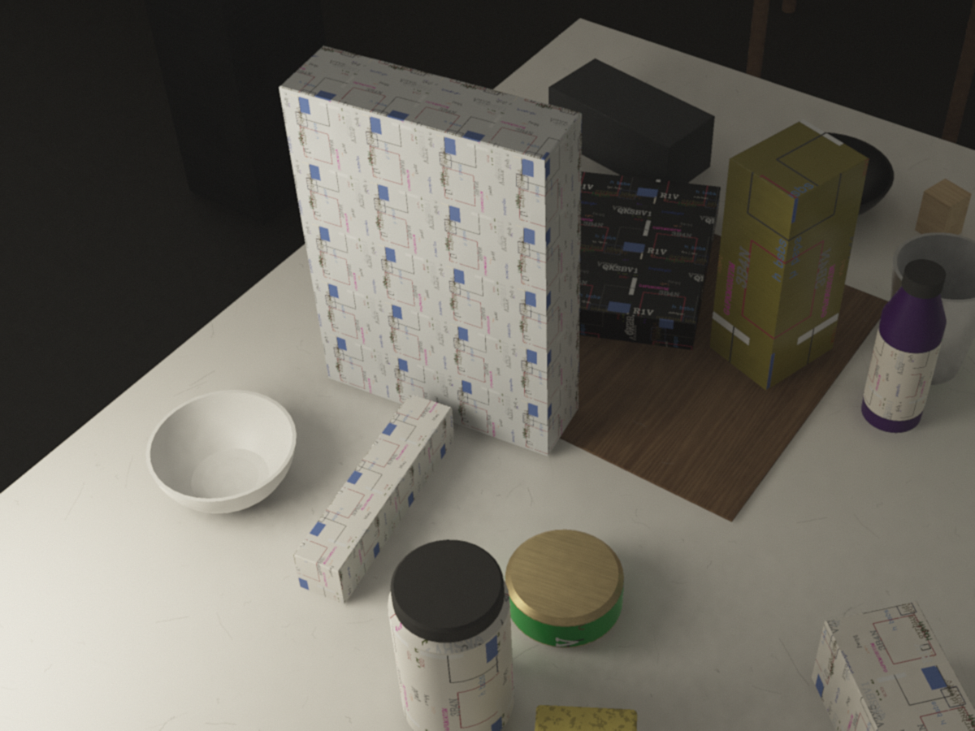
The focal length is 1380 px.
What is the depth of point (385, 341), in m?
1.11
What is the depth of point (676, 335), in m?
1.18
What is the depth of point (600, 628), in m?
0.97
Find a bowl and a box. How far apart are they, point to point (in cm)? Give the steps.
Bowl: pixel (222, 450), depth: about 112.4 cm
Box: pixel (374, 499), depth: about 103.6 cm
Difference in the image plane: about 13.5 cm
Depth difference = 112.4 - 103.6 = 8.8 cm
Total distance = sqrt(difference in the image plane^2 + depth difference^2) = sqrt(13.5^2 + 8.8^2) = 16.1 cm
